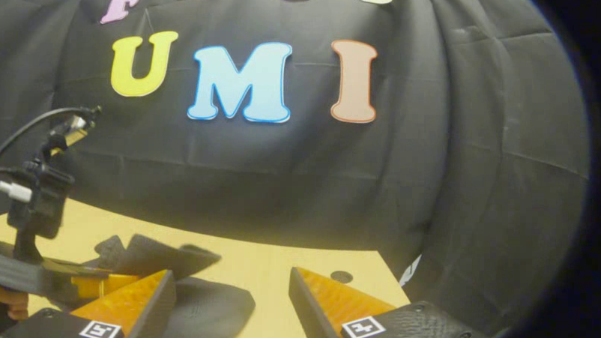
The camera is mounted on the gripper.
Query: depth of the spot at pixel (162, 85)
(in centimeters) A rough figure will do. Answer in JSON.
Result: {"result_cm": 74}
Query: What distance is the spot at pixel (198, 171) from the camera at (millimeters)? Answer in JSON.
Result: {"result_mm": 763}
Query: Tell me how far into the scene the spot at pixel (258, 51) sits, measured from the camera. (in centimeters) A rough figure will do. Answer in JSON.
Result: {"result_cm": 73}
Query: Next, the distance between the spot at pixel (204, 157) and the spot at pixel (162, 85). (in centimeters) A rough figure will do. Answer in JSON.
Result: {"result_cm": 37}
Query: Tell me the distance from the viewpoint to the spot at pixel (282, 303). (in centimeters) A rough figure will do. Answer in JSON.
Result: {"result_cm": 40}
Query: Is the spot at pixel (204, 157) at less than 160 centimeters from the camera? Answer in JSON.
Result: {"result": true}
